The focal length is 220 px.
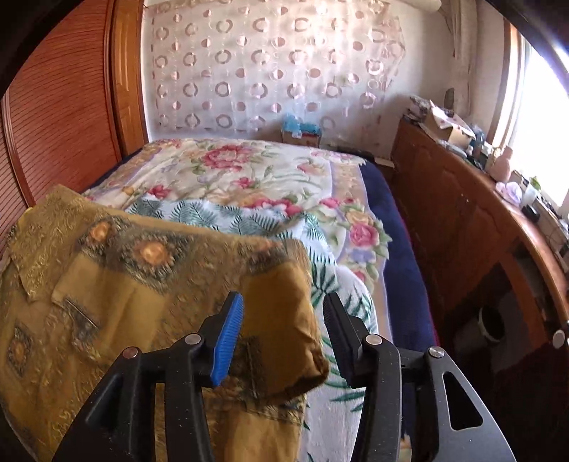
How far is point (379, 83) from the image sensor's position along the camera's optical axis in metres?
1.31

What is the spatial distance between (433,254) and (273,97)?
5.512 ft

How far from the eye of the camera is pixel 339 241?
70.5 centimetres

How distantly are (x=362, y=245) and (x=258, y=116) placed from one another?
1.54m

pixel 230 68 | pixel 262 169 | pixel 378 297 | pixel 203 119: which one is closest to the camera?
pixel 378 297

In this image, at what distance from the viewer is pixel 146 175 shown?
899 millimetres

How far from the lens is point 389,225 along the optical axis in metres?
0.80

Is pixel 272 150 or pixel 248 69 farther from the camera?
pixel 248 69

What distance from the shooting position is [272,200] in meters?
0.82

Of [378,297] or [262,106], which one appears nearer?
[378,297]

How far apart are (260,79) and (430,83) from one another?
4.855ft

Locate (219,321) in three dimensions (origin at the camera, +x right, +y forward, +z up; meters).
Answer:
(-0.028, 0.089, -0.035)

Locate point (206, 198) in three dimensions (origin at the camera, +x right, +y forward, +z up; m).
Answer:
(-0.296, 0.801, 0.167)

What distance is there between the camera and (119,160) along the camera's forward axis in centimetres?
99.3

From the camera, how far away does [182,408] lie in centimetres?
4.2

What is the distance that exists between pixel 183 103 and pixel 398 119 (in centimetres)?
193.7

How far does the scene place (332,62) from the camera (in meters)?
1.26

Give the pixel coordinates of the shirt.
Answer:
(285,302)
